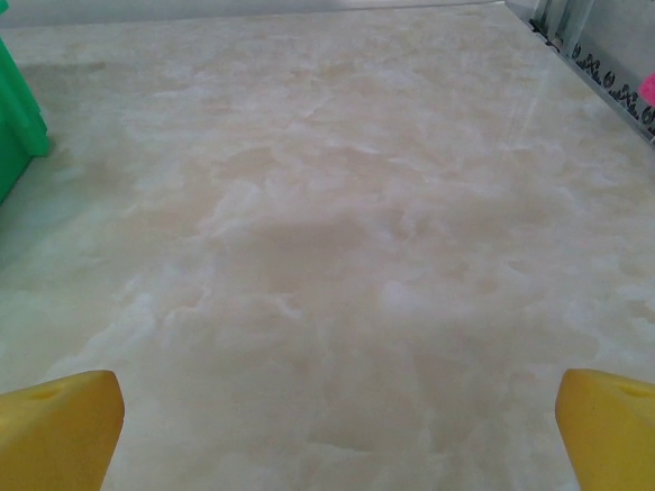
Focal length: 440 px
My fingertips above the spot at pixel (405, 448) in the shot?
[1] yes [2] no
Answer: 1
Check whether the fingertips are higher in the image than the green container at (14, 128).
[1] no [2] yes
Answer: 1
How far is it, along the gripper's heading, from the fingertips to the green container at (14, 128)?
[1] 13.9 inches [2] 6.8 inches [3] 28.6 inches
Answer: 2
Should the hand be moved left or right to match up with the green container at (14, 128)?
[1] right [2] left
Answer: 2
